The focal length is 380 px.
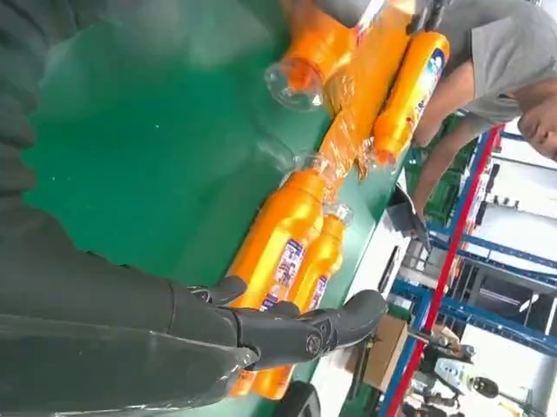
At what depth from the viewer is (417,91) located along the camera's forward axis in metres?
0.67

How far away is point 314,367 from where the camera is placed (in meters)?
0.83

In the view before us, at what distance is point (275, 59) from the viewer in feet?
1.31

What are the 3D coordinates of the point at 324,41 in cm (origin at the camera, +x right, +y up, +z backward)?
(4.8, 17.7, -39.6)

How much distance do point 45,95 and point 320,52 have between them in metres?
0.26

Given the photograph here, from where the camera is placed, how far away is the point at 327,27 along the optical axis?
1.306ft

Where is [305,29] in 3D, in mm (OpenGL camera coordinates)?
(29, 191, -399)

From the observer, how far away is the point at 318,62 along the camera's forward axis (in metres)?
0.39

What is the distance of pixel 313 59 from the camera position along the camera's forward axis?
387 mm

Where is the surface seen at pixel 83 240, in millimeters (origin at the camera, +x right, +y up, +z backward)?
(-141, -23, -276)

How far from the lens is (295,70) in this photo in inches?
15.37

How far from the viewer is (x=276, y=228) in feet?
1.39

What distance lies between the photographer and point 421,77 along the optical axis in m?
0.68
